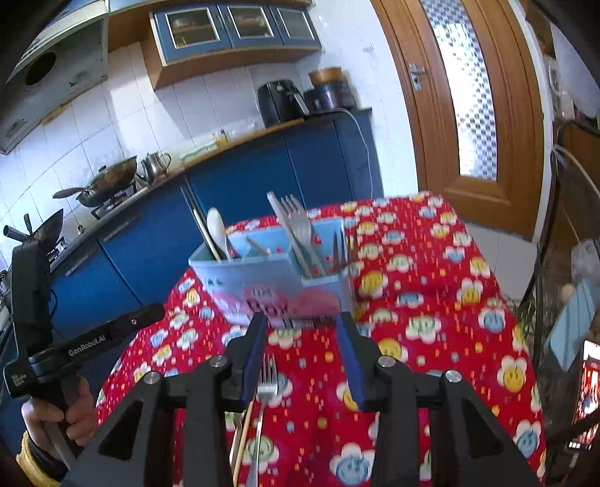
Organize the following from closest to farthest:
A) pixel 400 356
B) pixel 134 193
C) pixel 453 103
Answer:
pixel 400 356 → pixel 134 193 → pixel 453 103

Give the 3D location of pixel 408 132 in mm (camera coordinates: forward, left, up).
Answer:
(1177, -684, 814)

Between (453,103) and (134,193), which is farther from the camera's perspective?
(453,103)

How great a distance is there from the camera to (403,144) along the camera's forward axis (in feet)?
4.130

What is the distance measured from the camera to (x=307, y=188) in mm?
1099

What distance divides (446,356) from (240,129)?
1257mm

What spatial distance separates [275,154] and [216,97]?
683 mm

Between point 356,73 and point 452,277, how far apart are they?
1534 millimetres

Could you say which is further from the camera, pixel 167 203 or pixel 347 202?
pixel 347 202

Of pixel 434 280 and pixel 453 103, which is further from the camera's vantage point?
pixel 453 103

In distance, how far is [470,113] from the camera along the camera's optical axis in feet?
2.667

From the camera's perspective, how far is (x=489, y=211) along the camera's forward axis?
1.046 metres

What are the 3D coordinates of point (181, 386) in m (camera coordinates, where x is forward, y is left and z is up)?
(0.066, 0.043, -0.046)

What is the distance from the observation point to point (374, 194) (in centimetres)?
152.7

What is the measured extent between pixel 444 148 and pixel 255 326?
149.2 cm

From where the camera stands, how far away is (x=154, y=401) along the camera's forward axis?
0.053 meters

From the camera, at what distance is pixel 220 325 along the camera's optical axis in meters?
0.316

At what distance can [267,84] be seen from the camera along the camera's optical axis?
3.252ft

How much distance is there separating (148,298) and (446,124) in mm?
1707

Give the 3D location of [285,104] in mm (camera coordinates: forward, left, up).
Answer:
(1052, 85, 858)

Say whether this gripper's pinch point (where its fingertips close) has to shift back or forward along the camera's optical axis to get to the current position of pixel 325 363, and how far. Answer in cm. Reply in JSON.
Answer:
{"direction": "forward", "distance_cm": 9.4}

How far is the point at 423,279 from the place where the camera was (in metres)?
0.271

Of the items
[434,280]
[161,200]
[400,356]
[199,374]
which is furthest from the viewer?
[161,200]

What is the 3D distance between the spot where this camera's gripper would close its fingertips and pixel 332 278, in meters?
0.105

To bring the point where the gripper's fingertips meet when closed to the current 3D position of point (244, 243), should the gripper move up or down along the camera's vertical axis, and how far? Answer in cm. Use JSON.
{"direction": "up", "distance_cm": 5.9}

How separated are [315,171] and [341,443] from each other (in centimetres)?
113.4

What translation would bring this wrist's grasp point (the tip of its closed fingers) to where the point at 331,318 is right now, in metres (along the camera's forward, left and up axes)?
(0.130, -0.034, -0.031)
